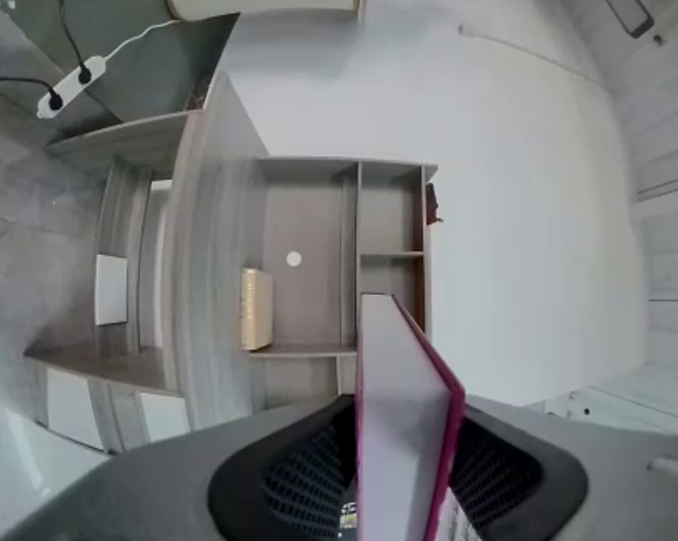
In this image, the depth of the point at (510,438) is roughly 0.053 meters.
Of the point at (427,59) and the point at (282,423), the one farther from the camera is the point at (427,59).
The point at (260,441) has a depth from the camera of 0.069 meters.
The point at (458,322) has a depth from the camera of 0.201 meters.
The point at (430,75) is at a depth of 0.196 meters.
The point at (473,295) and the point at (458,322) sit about 0.028 meters from each other.
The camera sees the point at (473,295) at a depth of 0.199 meters.
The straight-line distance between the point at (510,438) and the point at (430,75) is 0.281 meters.
